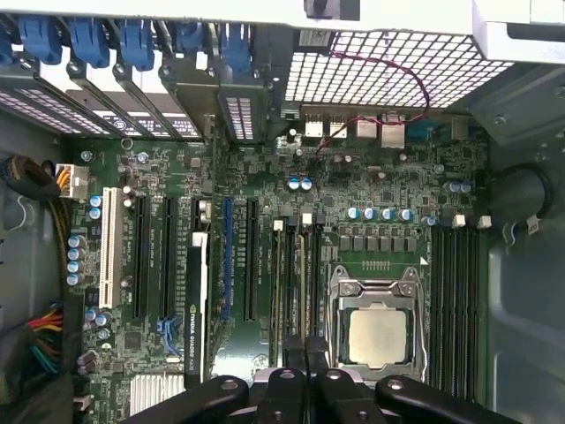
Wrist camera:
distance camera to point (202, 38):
5.9 in
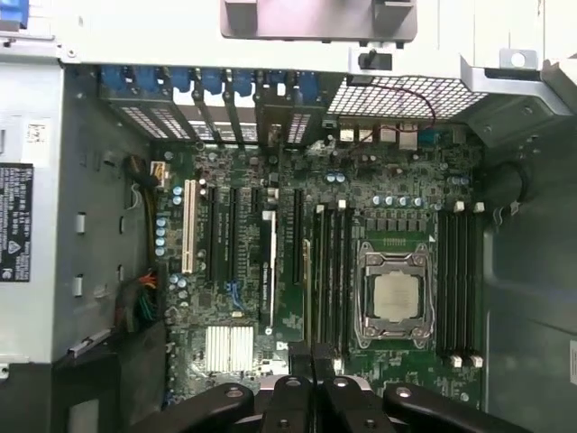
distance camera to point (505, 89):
8.7 in
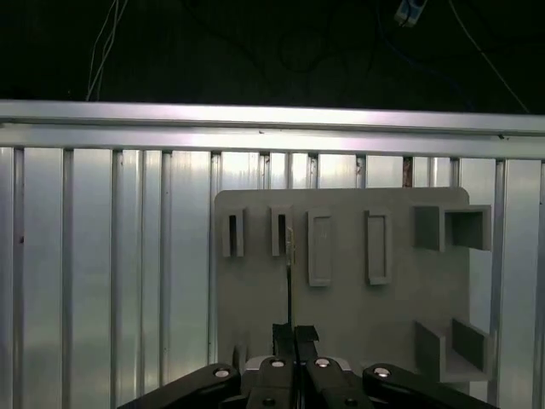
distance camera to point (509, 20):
44.3 in
